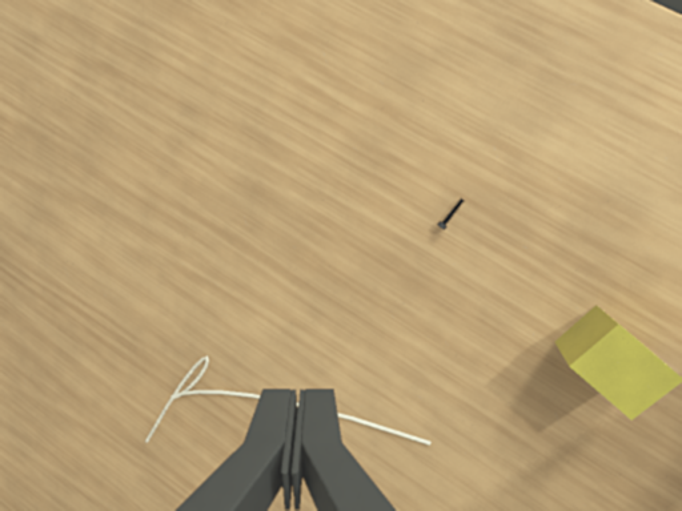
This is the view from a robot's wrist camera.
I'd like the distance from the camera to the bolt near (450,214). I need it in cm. 33.4 cm
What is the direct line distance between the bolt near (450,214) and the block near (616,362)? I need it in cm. 14.8 cm
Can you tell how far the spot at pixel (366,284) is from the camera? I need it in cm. 36.6 cm
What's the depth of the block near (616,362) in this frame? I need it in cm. 28.1 cm
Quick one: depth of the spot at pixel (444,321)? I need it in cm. 35.4 cm
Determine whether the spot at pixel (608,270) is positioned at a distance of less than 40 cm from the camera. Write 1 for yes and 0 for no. 1
